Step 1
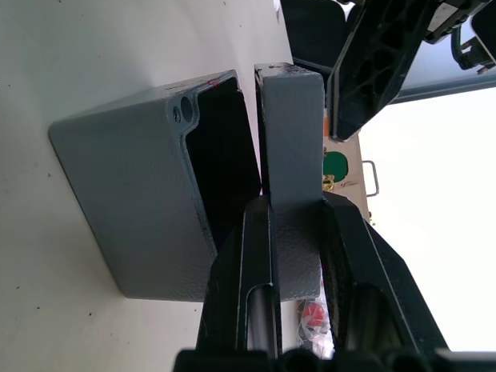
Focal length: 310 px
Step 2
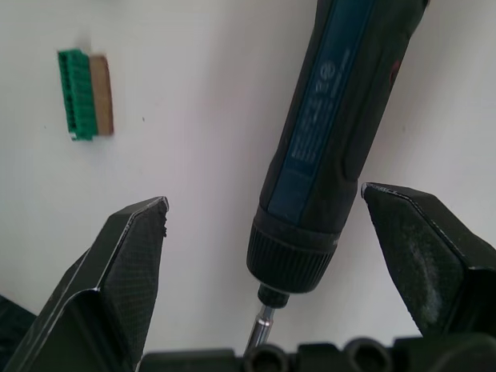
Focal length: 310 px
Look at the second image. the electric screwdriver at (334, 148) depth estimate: 0.114m.
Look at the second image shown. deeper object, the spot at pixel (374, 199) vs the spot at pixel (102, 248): The spot at pixel (374, 199).
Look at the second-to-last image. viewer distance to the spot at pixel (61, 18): 0.093m.
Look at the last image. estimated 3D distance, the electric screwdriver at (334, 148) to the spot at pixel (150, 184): 0.110m.
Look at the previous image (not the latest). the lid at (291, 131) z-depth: 0.083m.
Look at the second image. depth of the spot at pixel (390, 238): 0.087m.
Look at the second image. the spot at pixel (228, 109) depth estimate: 0.159m.
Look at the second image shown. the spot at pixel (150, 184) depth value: 0.180m.
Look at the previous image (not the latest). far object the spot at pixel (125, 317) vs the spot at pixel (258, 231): The spot at pixel (125, 317).
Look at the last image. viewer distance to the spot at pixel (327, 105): 0.112m.
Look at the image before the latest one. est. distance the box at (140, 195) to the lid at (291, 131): 0.049m.
